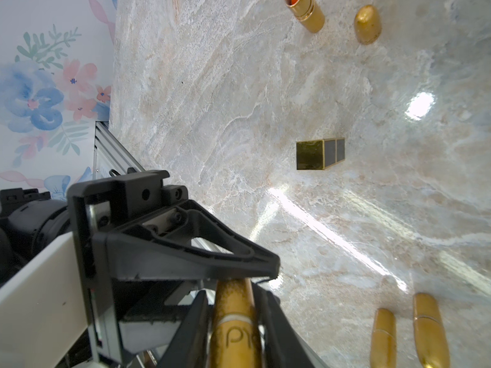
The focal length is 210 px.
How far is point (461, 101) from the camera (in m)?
0.164
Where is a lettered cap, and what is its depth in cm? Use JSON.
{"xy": [237, 337], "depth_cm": 7.6}
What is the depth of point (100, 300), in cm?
10.3
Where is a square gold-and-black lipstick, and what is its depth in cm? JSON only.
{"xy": [320, 153], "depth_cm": 16.3}
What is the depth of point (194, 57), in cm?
32.7
